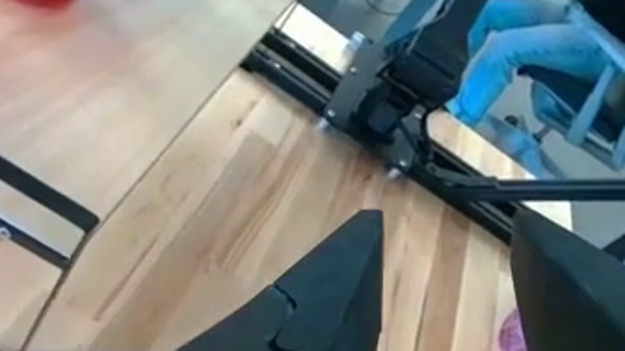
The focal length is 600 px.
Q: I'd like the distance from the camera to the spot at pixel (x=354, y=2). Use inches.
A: 103.9 inches
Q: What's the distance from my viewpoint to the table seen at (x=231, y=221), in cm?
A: 59.3 centimetres
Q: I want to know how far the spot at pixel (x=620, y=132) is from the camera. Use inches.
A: 78.4 inches
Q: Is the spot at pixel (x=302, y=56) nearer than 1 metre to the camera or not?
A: Yes
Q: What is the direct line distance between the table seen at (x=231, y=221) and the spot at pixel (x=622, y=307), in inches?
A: 21.2 inches
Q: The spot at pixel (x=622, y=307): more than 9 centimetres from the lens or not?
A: No
